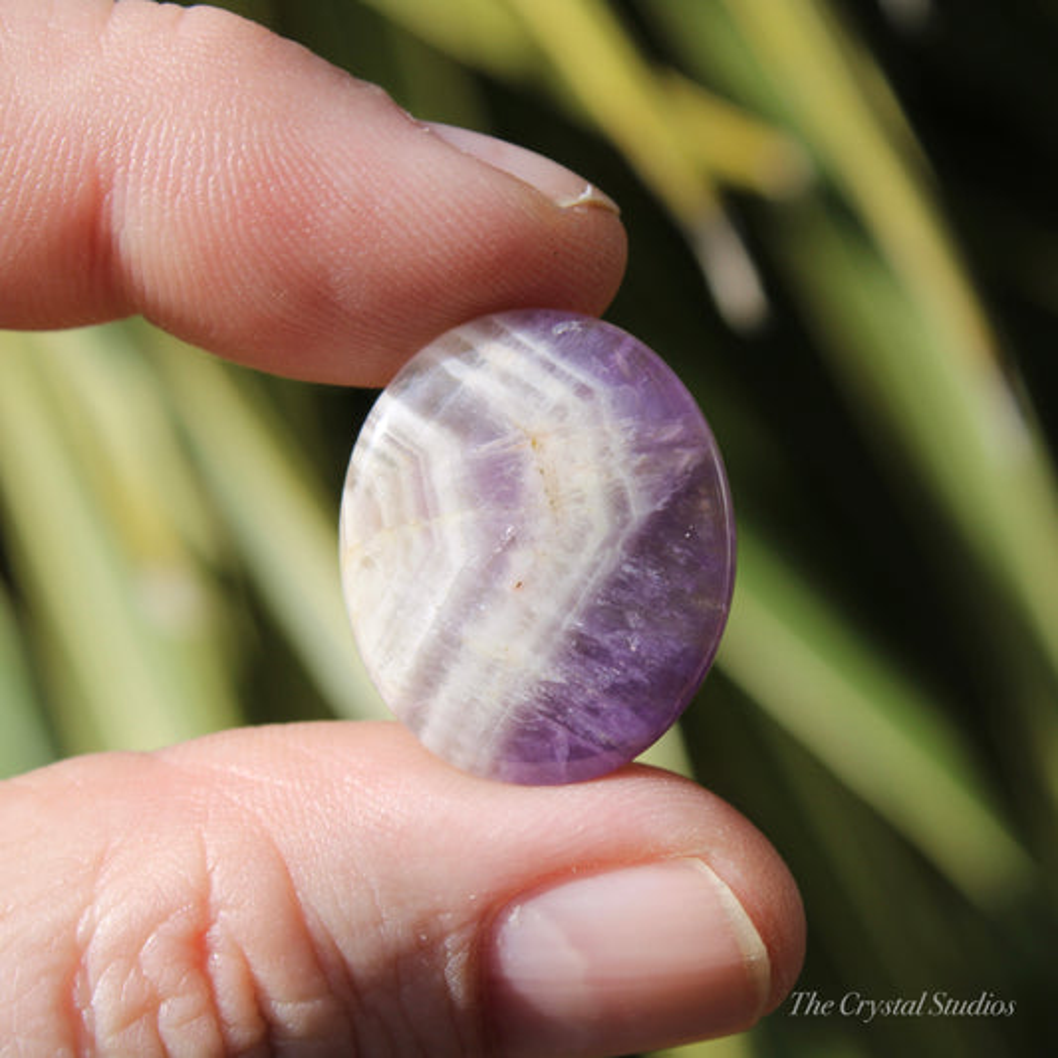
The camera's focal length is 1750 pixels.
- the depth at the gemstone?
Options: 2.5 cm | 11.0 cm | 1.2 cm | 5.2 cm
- 11.0 cm
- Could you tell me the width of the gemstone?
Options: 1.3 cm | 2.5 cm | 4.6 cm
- 2.5 cm
